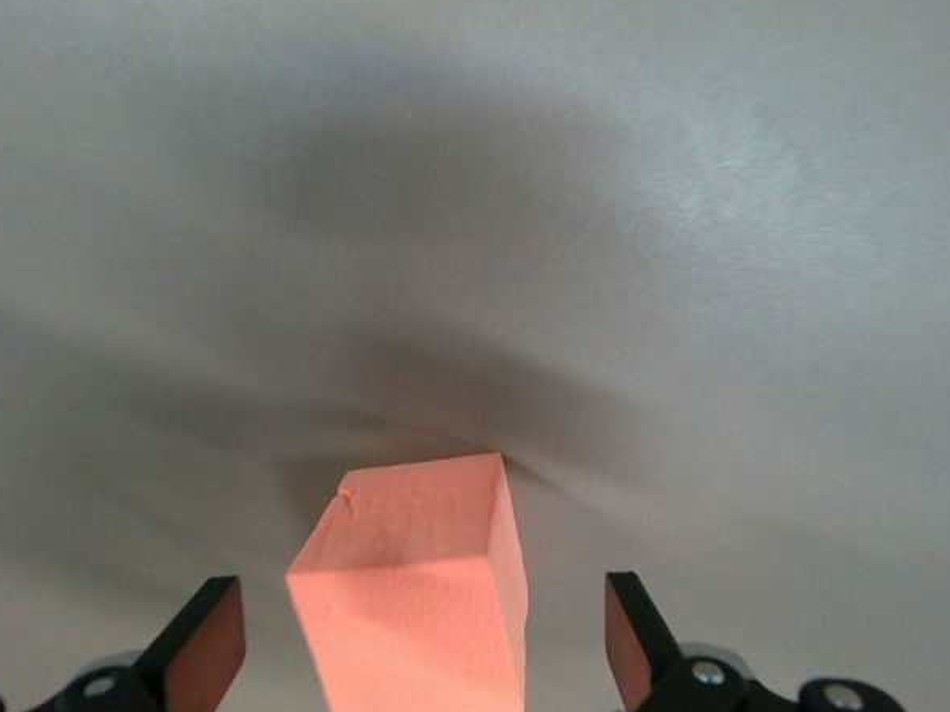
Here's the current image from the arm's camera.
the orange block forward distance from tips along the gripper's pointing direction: 0.007 meters
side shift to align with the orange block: 0.005 meters to the left
